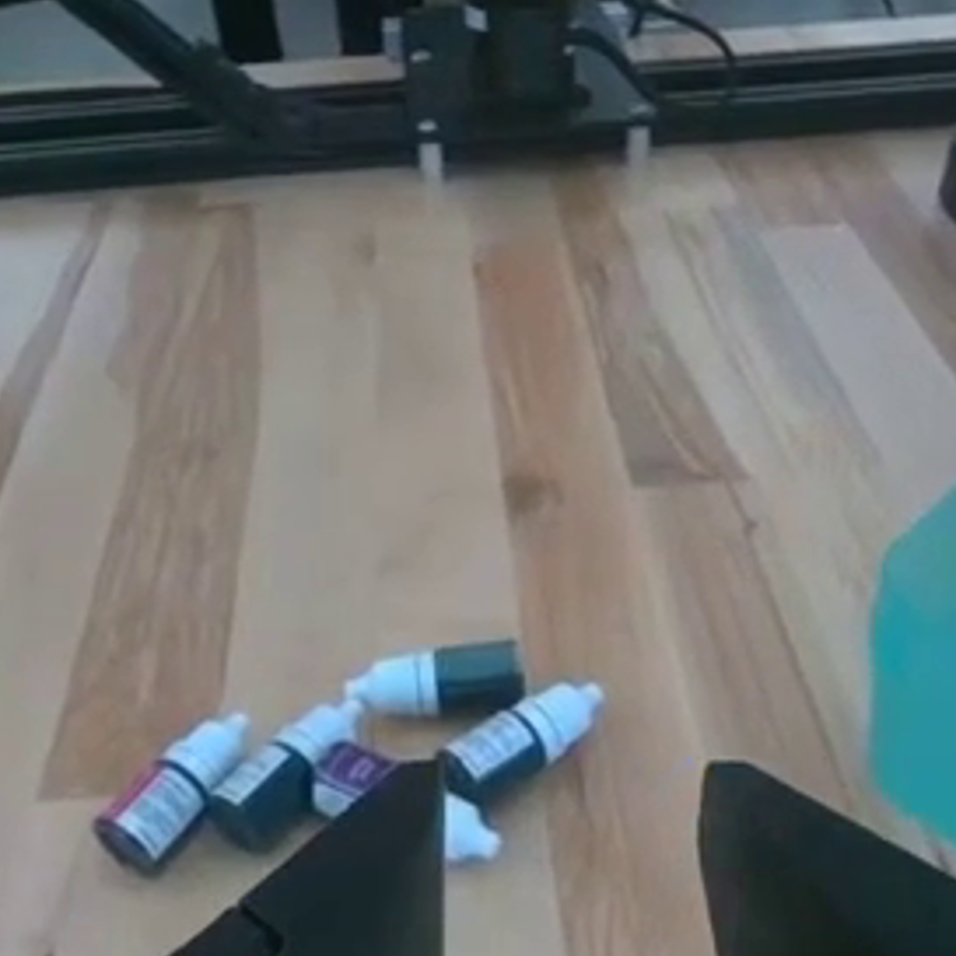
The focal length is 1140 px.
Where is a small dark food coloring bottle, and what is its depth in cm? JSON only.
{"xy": [264, 796], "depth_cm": 27.8}
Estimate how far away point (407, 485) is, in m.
0.394
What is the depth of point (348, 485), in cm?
39.6
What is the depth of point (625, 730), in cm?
30.9
